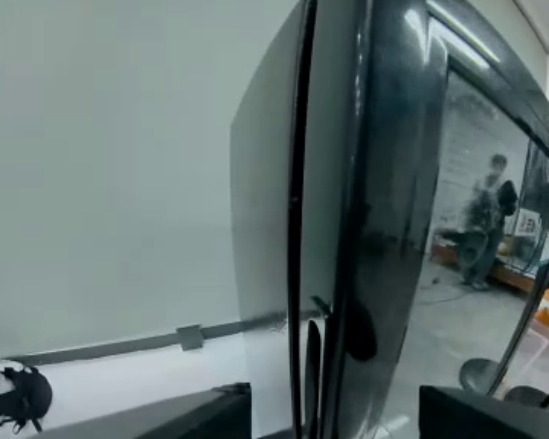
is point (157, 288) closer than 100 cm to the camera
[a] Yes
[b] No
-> [a] Yes
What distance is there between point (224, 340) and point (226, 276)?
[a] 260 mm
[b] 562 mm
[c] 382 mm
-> [a] 260 mm
